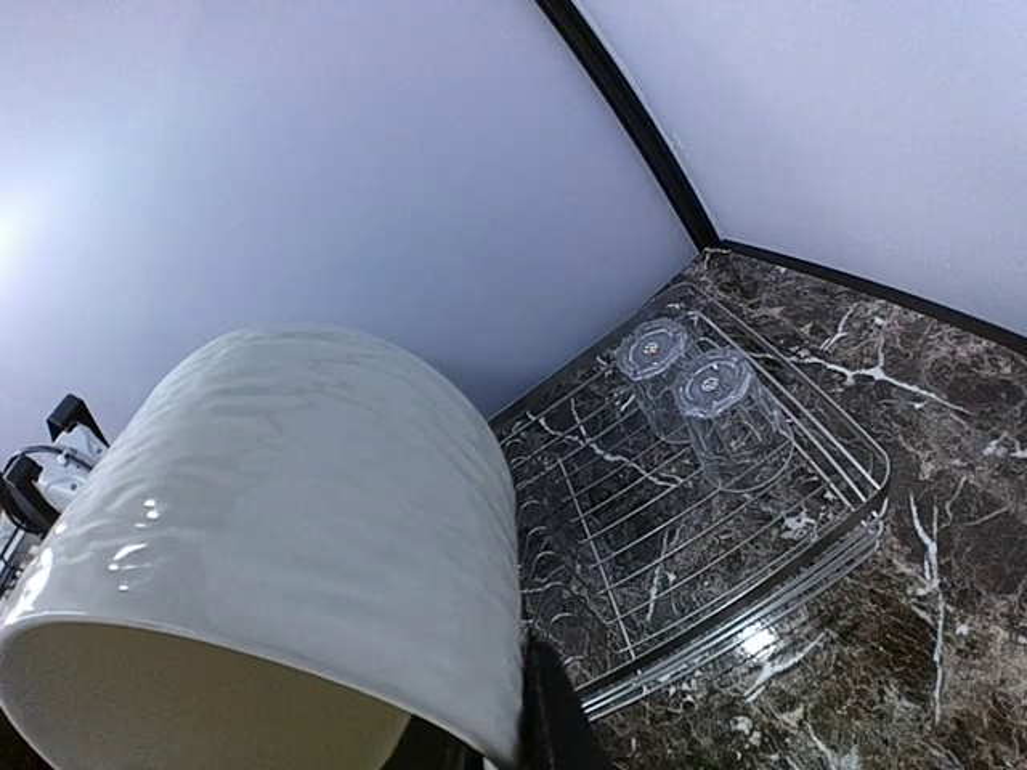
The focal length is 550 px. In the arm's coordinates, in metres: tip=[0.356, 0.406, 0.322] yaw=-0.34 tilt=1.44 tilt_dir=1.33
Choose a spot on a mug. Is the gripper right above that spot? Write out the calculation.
Mug: pixel (291, 514)
Going straight down, the gripper lands at: (500, 665)
Error right in the image ≈ 0.005 m (measured in the arm's xy plane; from this camera angle, the point appears left of the landing spot)
Error up in the image ≈ -0.003 m
Image right, in the arm's axes = (cos(yaw), sin(yaw)) = (cos(-0.34), sin(-0.34)) = (0.943, -0.333)
Image up, in the arm's axes = (-sin(yaw), cos(yaw)) = (0.333, 0.943)
Move = error right × image right + error up × image up = 0.005 × (0.943, -0.333) + (-0.003) × (0.333, 0.943) = (0.004, -0.004) m
Target = tip + move = (0.356, 0.406) + (0.004, -0.004) = (0.360, 0.402) m
Distance to move = √(0.004² + (-0.004)²) = 0.006 m
Lined up (within 0.02 m)? 0.006 < 0.02, so yes
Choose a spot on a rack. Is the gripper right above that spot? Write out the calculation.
Rack: pixel (642, 530)
Going straight down, the gripper lands at: (500, 665)
Error right in the image ≈ -0.056 m (measured in the arm's xy plane; from this camera angle, the point appears right of the landing spot)
Error up in the image ≈ 0.269 m
Image right, in the arm's axes = (cos(yaw), sin(yaw)) = (cos(-0.34), sin(-0.34)) = (0.943, -0.333)
Image up, in the arm's axes = (-sin(yaw), cos(yaw)) = (0.333, 0.943)
Move = error right × image right + error up × image up = -0.056 × (0.943, -0.333) + 0.269 × (0.333, 0.943) = (0.037, 0.272) m
Target = tip + move = (0.356, 0.406) + (0.037, 0.272) = (0.393, 0.678) m
Distance to move = √(0.037² + 0.272²) = 0.275 m
Lined up (within 0.02 m)? 0.275 ≥ 0.02, so no
